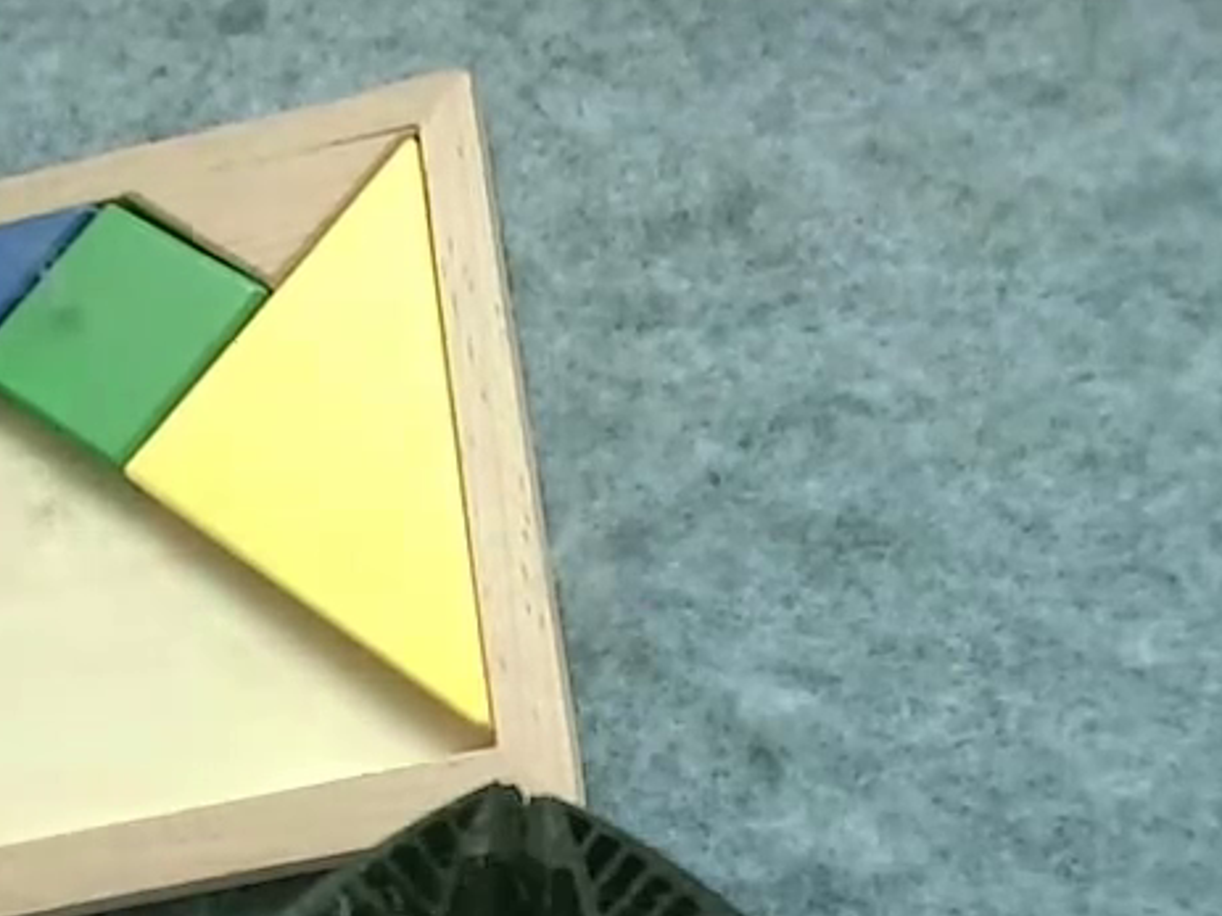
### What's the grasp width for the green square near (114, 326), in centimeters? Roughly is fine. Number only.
3

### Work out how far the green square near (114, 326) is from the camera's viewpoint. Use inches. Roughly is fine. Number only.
7

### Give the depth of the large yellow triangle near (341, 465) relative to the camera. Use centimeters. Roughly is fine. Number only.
17

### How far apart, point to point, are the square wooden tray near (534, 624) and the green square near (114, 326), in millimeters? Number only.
82

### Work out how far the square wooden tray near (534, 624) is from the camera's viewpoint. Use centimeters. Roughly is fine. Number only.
16

